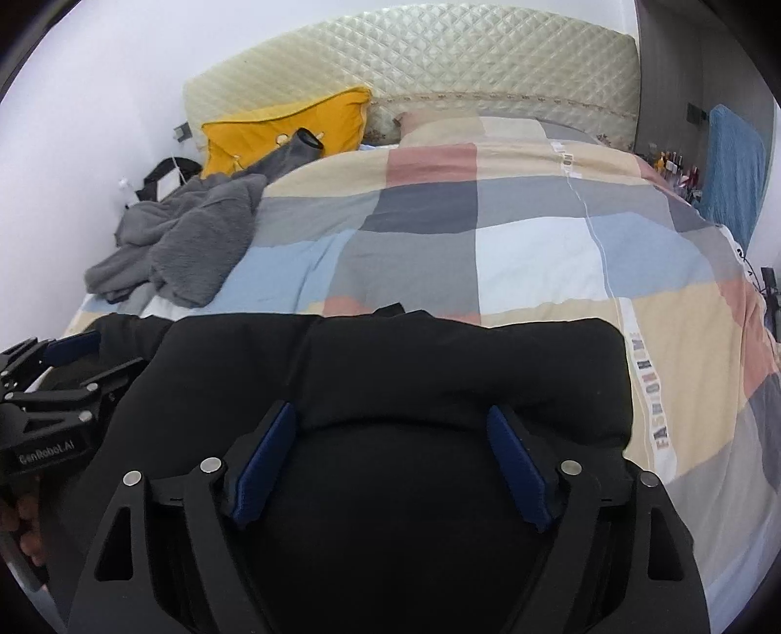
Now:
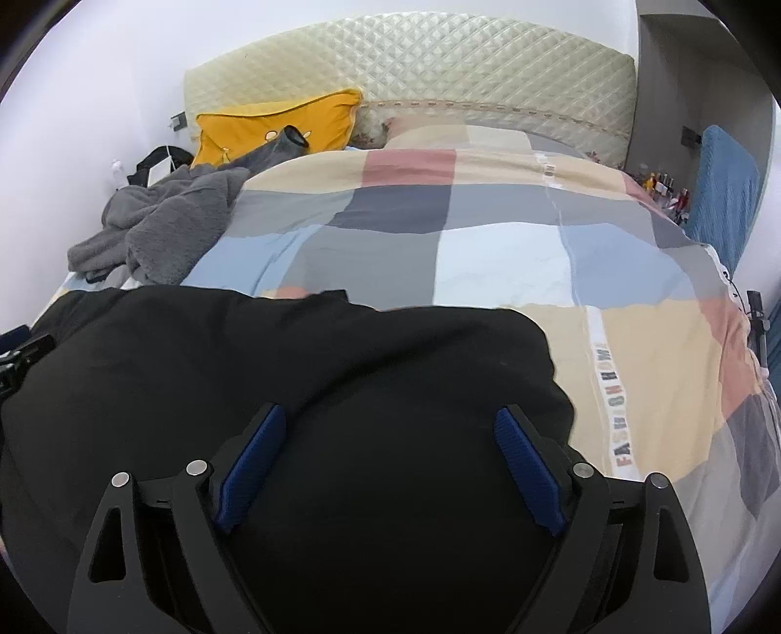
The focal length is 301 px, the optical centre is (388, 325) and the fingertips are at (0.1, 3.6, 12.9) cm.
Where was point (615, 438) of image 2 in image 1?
[654, 423]
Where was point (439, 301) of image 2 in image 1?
[484, 301]
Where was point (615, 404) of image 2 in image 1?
[652, 391]
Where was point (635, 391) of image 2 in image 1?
[667, 377]
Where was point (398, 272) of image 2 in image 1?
[440, 275]
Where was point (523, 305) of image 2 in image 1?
[563, 301]
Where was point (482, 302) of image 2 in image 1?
[524, 301]
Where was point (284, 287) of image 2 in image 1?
[332, 298]
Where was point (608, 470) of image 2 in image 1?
[651, 453]
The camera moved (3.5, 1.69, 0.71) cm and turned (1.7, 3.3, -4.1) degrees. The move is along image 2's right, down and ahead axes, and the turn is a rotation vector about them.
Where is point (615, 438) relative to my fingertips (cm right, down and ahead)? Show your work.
Same point in image 1: (654, 423)
Lens distortion: too large to triangulate
Depth ≈ 19.1 cm
Right of the camera ≈ 19.6 cm
Down from the camera ≈ 9.8 cm
From the fingertips = (right, down, depth) - fingertips = (19.6, 9.8, 19.1) - (0.1, 3.6, 12.9) = (19.5, 6.2, 6.2) cm
Between the fingers? no
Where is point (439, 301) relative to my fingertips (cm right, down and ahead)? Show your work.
Same point in image 1: (484, 301)
Lens distortion: too large to triangulate
Depth ≈ 32.9 cm
Right of the camera = (x - centre x) × depth / focal length = (439 - 388) × 32.9 / 301 = 5.6 cm
Down from the camera = (y - centre y) × depth / focal length = (301 - 325) × 32.9 / 301 = -2.6 cm
From the fingertips = (right, down, depth) - fingertips = (5.6, -2.6, 32.9) - (0.1, 3.6, 12.9) = (5.5, -6.2, 20.0) cm
Between the fingers? no
